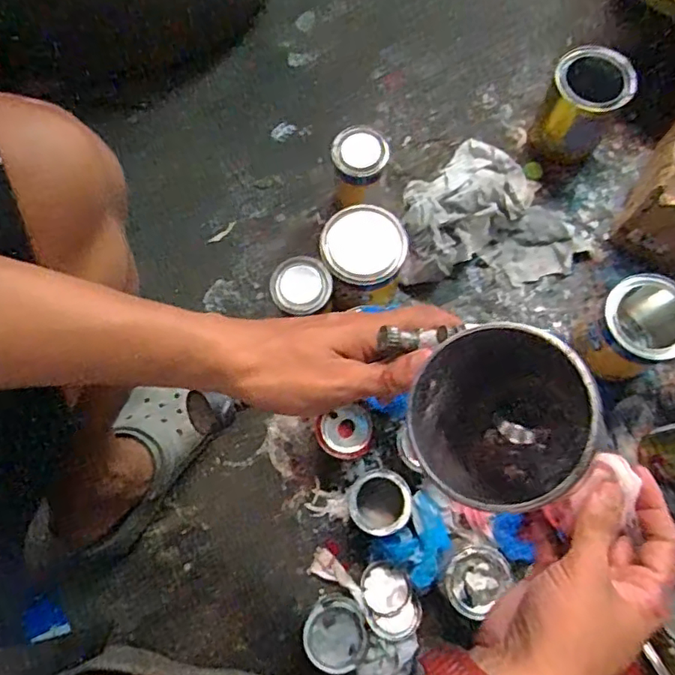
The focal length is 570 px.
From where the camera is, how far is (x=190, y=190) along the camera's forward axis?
865 millimetres

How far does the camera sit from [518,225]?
841 mm

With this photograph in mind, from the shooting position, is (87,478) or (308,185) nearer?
(87,478)

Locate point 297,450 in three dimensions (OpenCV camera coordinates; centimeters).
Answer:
(-5.3, 15.0, 76.5)

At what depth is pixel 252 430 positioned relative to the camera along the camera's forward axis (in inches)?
30.39

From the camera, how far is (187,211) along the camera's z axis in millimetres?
859

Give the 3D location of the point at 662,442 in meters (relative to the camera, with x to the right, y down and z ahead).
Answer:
(0.403, 0.130, 0.713)

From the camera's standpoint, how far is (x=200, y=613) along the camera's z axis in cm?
70.5

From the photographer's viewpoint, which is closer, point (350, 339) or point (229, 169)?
point (350, 339)

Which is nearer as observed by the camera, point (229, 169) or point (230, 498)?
point (230, 498)

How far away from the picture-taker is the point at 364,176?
2.436 ft

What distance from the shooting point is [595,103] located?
30.70 inches

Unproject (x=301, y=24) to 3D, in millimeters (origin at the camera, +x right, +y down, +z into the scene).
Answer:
(-60, -517, 949)

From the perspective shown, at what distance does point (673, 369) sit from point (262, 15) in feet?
2.69

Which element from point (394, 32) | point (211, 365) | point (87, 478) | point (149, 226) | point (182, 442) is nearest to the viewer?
point (211, 365)

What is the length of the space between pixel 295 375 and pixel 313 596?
0.48m

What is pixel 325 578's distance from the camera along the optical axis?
712mm

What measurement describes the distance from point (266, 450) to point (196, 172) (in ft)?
1.42

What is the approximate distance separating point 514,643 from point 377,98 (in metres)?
0.83

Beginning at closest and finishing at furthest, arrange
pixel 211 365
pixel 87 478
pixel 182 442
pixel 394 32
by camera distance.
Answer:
1. pixel 211 365
2. pixel 87 478
3. pixel 182 442
4. pixel 394 32

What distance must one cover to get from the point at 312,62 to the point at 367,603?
2.694 feet

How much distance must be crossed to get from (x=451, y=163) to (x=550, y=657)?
0.73 meters

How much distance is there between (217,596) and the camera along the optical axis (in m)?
0.71
